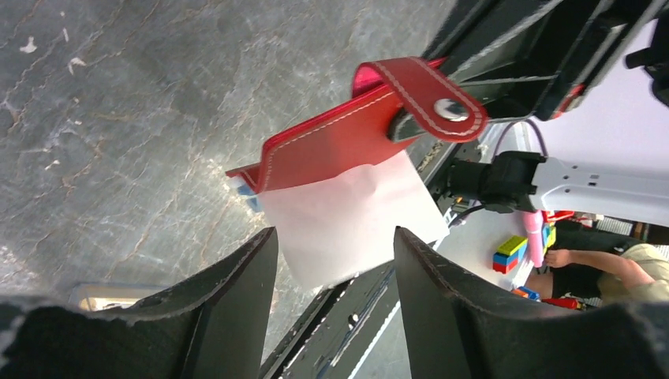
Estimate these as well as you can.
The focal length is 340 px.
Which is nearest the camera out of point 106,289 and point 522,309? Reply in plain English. point 522,309
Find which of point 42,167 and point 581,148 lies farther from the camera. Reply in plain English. Point 581,148 is further.
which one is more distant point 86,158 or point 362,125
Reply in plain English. Point 86,158 is further.
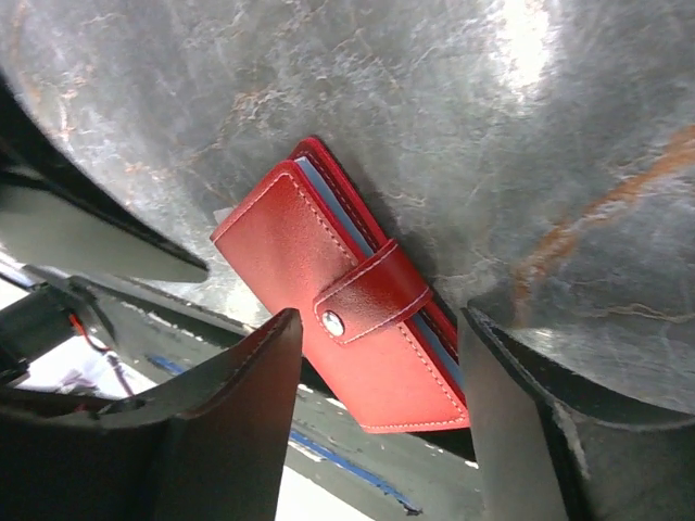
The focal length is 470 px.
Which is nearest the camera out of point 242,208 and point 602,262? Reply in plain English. point 602,262
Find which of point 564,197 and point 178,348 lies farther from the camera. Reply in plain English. Point 178,348 is further.
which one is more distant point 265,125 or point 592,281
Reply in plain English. Point 265,125 is further.
